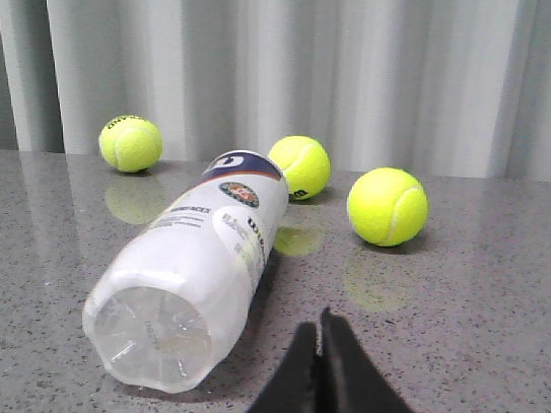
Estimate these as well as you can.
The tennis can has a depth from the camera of 225 millimeters.
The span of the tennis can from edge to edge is 72 millimeters.
